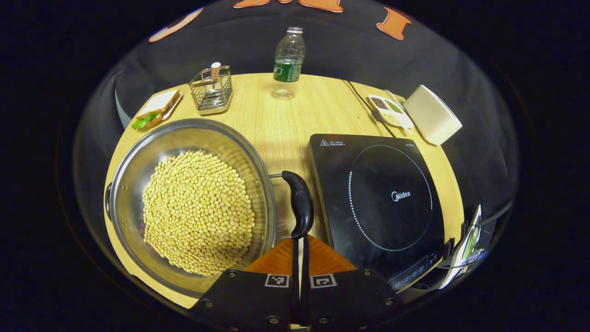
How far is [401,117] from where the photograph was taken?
329 mm

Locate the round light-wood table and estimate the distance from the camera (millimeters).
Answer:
(295, 115), 279 millimeters

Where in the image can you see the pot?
[189,203]

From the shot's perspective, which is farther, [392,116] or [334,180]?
[392,116]

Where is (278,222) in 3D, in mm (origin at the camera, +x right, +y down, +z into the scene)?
(-22, 83, 179)

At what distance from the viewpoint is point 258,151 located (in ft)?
0.747

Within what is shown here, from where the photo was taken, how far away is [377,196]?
16.8 centimetres

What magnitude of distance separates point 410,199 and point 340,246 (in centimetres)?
14.2

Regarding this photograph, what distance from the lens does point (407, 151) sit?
0.219m

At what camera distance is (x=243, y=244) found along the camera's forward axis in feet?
0.503

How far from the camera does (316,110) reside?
29.6 cm

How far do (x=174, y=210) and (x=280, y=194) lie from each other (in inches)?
6.66

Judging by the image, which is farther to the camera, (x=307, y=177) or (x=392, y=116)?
(x=392, y=116)

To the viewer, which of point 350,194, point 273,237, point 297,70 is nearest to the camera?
point 273,237

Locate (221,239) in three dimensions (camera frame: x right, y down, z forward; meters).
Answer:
(-0.095, 0.107, 0.151)

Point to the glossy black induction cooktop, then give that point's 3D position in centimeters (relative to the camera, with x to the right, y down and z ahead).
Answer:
[378, 198], at (11.0, 4.8, 16.7)

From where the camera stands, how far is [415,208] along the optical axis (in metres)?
0.163

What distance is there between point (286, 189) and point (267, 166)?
0.162 ft

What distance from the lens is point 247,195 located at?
187mm

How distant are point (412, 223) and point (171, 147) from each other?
1.346ft
